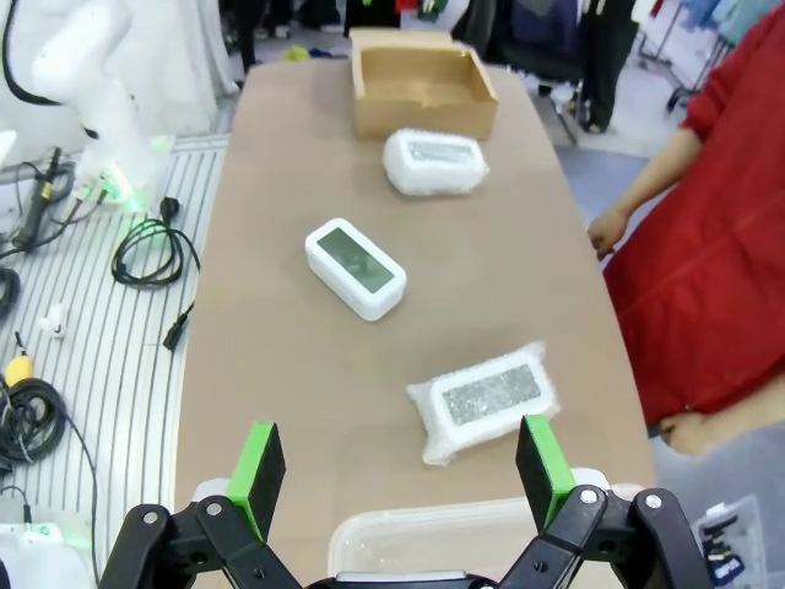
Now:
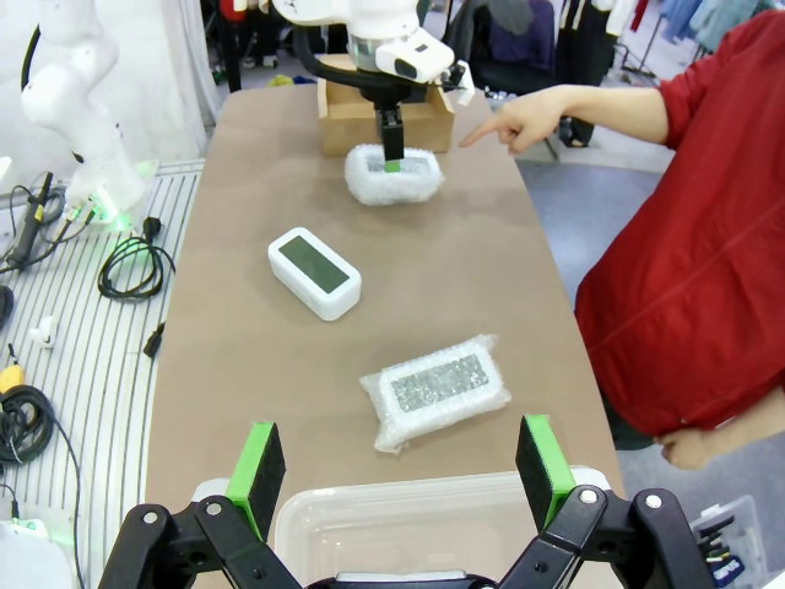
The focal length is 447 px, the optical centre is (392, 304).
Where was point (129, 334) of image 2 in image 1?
[146, 324]
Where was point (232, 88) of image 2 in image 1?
[246, 60]
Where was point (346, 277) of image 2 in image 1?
[391, 276]
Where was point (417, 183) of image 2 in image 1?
[460, 173]
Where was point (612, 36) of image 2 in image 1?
[635, 23]
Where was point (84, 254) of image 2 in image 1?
[95, 236]
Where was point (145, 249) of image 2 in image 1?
[162, 232]
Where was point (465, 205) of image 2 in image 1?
[508, 199]
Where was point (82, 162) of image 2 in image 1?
[94, 137]
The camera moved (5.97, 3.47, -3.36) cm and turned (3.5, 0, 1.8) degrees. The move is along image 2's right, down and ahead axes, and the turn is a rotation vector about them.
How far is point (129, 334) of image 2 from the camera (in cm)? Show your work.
Match in image 1: (146, 324)
Lens distortion: too large to triangulate
Depth ~ 71.4 cm
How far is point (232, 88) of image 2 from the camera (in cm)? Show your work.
Match in image 1: (246, 60)
Lens distortion: too large to triangulate
Depth ~ 209.9 cm
